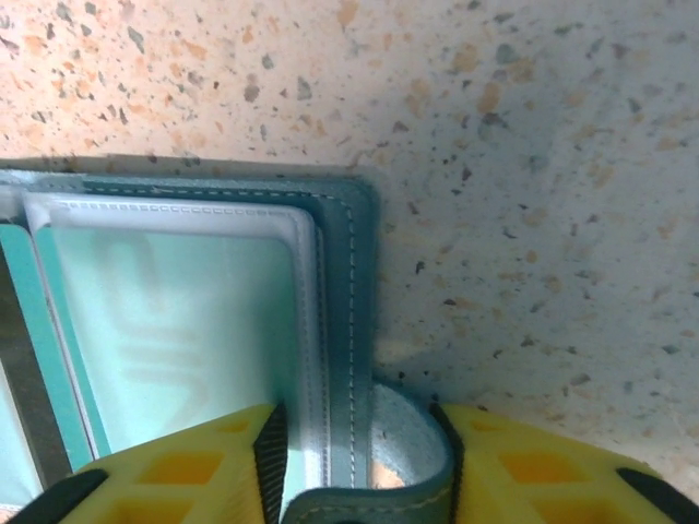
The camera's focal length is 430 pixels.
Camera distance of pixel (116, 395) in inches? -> 3.9 inches.
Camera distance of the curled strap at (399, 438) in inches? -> 3.4 inches.
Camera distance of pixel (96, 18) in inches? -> 3.0 inches.
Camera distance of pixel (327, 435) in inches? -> 3.7 inches.
